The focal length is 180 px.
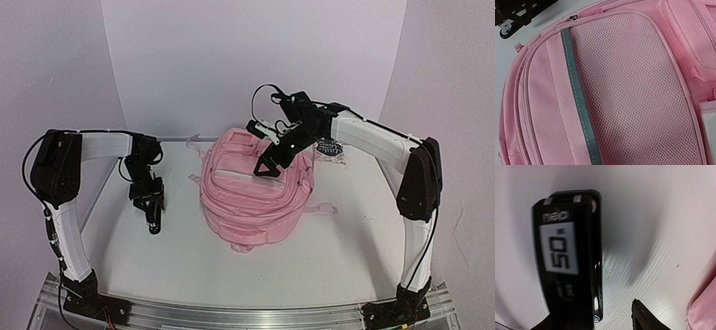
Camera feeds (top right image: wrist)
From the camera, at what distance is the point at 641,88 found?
0.499 ft

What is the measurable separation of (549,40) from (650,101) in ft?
0.378

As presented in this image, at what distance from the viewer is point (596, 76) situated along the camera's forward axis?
16.1 cm

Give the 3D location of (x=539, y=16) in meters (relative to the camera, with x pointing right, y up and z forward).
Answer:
(-0.146, 0.146, 0.354)

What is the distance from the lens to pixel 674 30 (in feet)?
0.530

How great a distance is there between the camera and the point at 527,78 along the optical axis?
0.546ft

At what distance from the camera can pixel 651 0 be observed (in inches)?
7.78

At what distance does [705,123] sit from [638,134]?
6.2 cm

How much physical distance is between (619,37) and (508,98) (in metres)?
0.150

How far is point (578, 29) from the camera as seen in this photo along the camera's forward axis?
6.78 inches

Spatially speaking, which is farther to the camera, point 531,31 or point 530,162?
point 531,31

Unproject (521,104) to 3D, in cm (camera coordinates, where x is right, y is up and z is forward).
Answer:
(-9.3, -2.2, 17.9)

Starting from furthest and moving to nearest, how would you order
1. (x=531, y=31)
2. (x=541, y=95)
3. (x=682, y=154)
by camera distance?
(x=531, y=31), (x=541, y=95), (x=682, y=154)

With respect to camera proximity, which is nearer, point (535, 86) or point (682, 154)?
point (682, 154)

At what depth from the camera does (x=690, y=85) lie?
0.502ft

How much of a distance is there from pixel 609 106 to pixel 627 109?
0.015 m

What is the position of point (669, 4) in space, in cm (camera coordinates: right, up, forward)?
(6.5, 8.3, 16.5)

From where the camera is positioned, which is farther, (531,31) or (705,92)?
(531,31)

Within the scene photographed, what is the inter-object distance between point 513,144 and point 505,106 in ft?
0.155

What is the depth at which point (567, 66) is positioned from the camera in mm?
159

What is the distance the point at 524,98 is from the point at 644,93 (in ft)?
0.379

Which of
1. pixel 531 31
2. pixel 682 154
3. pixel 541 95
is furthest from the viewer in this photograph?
pixel 531 31

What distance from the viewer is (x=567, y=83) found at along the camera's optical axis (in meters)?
0.158
